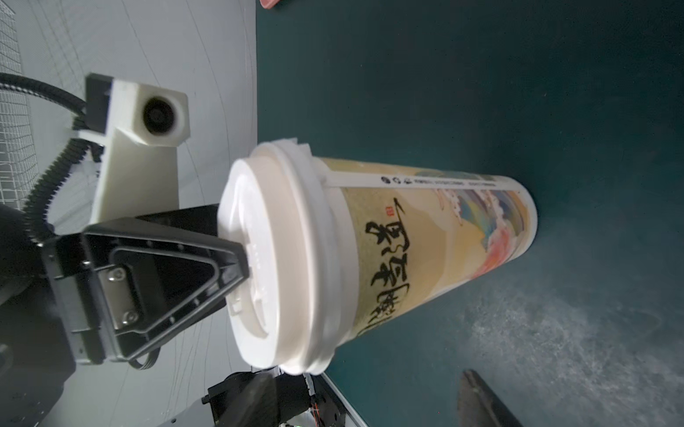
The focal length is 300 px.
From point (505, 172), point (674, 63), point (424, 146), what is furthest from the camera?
point (424, 146)

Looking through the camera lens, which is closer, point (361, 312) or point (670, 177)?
point (361, 312)

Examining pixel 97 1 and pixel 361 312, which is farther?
pixel 97 1

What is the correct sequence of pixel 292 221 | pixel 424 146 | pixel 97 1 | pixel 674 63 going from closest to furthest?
pixel 292 221 → pixel 674 63 → pixel 424 146 → pixel 97 1

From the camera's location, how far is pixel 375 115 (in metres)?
0.33

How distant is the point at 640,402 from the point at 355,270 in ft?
0.62

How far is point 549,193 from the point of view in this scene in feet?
0.63

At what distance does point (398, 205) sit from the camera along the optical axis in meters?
0.12

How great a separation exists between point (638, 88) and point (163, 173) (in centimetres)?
26.7

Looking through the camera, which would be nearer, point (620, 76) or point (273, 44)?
point (620, 76)

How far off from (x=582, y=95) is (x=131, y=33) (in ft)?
2.10

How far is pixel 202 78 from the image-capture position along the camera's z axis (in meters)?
0.58

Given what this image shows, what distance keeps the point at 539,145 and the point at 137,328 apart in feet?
0.83

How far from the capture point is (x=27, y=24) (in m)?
0.47

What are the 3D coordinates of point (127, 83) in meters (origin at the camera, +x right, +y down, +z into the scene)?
(-0.111, -0.063, 0.161)

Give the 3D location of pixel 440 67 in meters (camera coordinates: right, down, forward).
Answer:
(0.086, -0.116, 0.256)

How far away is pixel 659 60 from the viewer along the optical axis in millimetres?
148

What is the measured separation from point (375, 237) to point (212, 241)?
7.2 cm

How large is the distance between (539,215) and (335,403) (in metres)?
0.35

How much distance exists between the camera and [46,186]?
17.6cm

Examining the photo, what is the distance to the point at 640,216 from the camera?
0.15 meters

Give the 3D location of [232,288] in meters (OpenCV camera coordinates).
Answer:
(-0.048, 0.031, 0.130)

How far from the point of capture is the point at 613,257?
0.17 metres
